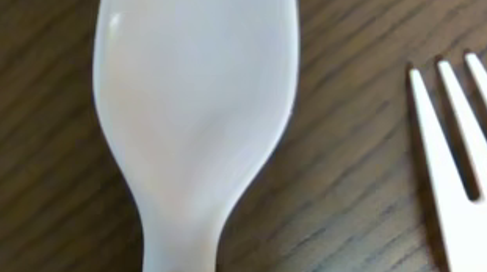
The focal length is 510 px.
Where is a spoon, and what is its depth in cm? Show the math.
Position in the image: (194, 69)
Edge pixels: (110, 145), (274, 145)
Span in the image = 274 - 110 = 164 px
True span ≈ 2.6 cm
Distance = focal length * true span / span in the image = 510 * 2.6 / 164 = 8.1 cm
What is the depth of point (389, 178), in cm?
8.9
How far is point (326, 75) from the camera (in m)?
0.09
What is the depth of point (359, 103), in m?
0.09
